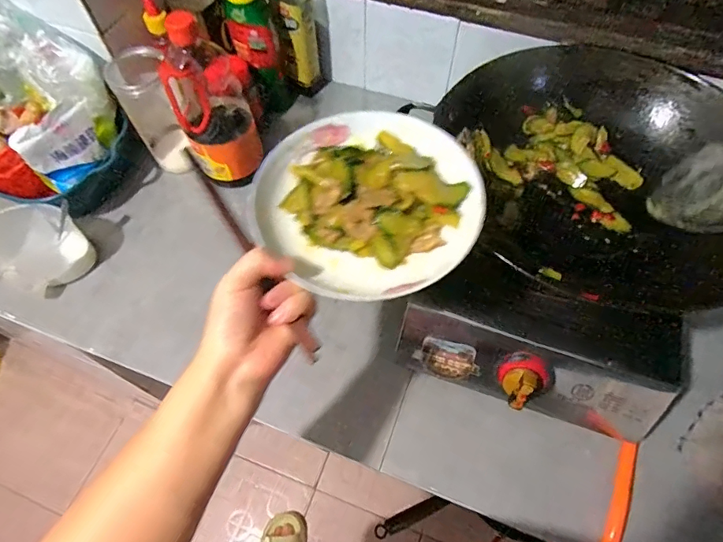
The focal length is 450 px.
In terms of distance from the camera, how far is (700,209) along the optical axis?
1.496 ft

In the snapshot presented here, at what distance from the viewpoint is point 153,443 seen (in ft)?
1.034

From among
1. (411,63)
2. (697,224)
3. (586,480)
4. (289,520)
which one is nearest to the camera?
(697,224)

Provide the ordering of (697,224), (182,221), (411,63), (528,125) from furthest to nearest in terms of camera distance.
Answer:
(411,63)
(182,221)
(528,125)
(697,224)

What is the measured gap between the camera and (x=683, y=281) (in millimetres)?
464

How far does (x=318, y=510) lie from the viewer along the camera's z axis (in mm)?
1156

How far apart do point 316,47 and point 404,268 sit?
53.1 cm

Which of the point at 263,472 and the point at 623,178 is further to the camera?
the point at 263,472

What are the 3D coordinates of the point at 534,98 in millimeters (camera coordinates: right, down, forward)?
(215, -216, 555)

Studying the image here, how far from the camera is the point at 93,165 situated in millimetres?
628

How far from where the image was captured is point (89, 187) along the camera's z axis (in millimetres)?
634

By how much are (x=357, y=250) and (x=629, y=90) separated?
1.340 ft

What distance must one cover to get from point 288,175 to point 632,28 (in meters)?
0.543

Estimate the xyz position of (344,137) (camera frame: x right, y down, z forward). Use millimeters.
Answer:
(-17, -128, 429)

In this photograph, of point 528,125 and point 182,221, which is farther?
point 182,221

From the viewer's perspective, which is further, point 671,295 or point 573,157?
point 573,157

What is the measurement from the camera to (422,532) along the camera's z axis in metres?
1.080

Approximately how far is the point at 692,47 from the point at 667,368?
451mm

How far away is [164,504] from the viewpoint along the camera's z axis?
0.997ft

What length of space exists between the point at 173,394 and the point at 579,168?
19.23 inches

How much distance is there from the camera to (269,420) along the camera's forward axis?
551mm

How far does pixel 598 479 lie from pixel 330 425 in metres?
0.311

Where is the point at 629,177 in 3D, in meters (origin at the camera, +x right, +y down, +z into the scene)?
(0.321, -0.112, 0.532)
